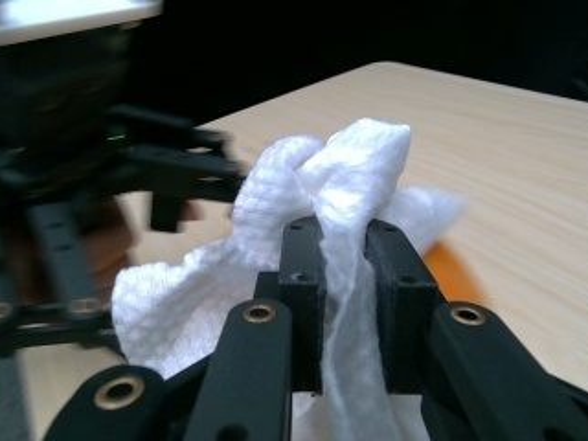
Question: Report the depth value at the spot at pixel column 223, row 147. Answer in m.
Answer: 0.197 metres

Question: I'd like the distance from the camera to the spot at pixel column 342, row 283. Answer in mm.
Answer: 83 millimetres

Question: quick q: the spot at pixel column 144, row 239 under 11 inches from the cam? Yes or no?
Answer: no

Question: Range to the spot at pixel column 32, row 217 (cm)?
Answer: 14.3 centimetres

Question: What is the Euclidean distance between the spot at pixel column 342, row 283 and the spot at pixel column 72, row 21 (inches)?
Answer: 5.0 inches

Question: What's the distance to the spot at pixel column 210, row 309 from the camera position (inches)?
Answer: 4.2 inches

